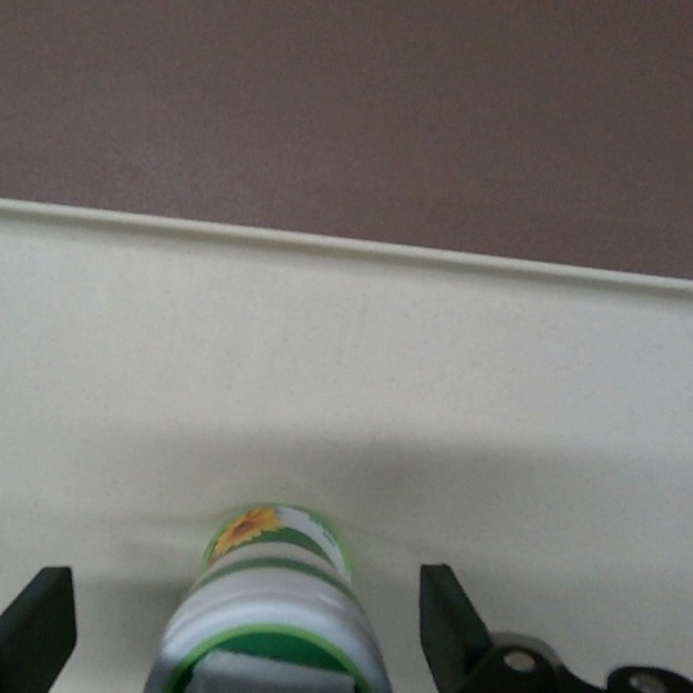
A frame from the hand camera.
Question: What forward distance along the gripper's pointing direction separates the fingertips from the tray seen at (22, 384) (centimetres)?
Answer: Approx. 5.3 centimetres.

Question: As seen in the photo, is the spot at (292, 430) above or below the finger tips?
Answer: Above.

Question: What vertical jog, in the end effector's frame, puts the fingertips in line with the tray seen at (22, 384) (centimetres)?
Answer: 4.1 centimetres up.

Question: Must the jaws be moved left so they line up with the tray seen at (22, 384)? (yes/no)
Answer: yes

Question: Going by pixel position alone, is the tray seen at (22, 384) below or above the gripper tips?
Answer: Above.

